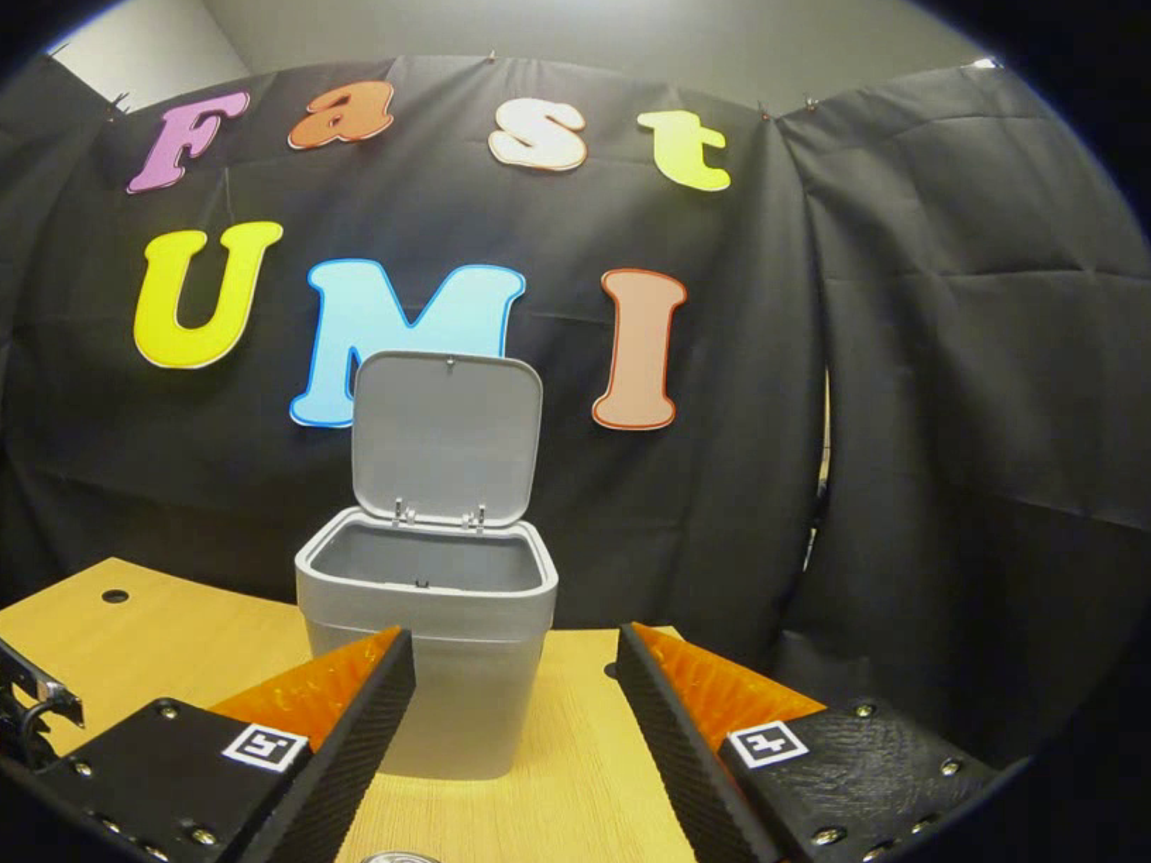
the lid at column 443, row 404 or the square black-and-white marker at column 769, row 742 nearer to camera The square black-and-white marker.
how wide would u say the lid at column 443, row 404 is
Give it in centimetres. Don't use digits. Nineteen centimetres.
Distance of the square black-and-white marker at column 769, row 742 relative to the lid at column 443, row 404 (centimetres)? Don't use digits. Forty-one centimetres.
